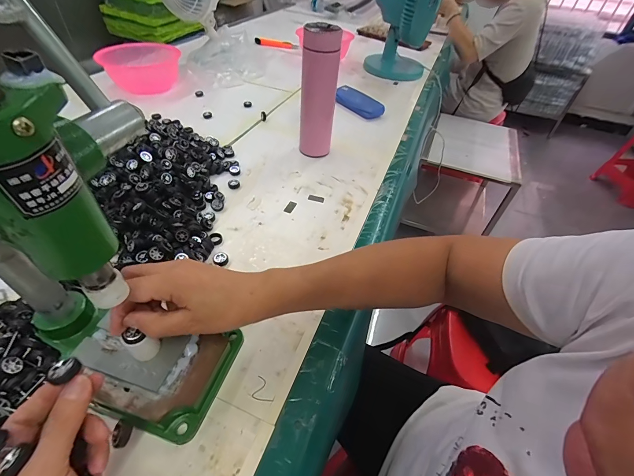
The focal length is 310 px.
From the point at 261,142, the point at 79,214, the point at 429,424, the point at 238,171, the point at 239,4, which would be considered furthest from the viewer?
the point at 239,4

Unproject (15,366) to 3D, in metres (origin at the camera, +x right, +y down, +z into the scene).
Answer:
(-0.280, 0.119, 0.289)

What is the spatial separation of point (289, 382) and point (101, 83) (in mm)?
837

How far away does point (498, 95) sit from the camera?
5.139 feet

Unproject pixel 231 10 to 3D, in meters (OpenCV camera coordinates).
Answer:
(-0.628, -1.667, 2.273)

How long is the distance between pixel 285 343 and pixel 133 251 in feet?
0.759

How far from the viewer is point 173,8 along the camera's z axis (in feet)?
2.772

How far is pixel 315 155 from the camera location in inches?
25.03

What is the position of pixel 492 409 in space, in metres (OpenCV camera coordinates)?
(0.146, 0.143, 0.258)

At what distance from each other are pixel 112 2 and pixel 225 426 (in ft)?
7.955

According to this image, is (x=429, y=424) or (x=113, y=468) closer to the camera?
(x=113, y=468)

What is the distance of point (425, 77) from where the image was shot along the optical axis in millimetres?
1002

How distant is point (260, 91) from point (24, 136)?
0.791 meters

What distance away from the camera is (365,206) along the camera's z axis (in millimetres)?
535

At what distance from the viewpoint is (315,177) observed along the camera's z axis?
0.582 m

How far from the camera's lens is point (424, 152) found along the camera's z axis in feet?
3.960

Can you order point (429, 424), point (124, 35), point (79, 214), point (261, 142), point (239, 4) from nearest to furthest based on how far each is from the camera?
point (79, 214) < point (429, 424) < point (261, 142) < point (124, 35) < point (239, 4)

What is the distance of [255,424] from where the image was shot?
0.977ft

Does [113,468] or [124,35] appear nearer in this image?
[113,468]

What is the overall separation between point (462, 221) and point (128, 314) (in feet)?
5.269

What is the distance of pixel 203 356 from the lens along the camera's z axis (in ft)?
1.009

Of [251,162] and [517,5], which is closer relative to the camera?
[251,162]

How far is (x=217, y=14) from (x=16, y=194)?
2.577m
